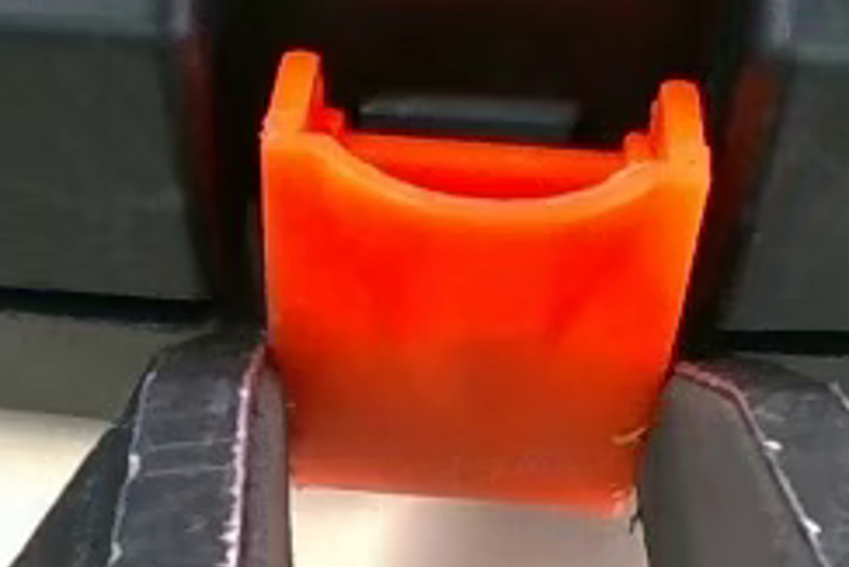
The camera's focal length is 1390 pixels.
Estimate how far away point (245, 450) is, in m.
0.076
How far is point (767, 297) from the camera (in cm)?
9.5
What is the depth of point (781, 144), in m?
0.084
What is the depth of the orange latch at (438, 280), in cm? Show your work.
True size: about 2.6 cm
Opposite edges: (266, 267), (682, 299)
Size in the image = sqrt((682 - 266)^2 + (299 - 267)^2) = 417 px
Depth = focal length * true size / size in the image = 1390 * 2.6 / 417 = 8.7 cm
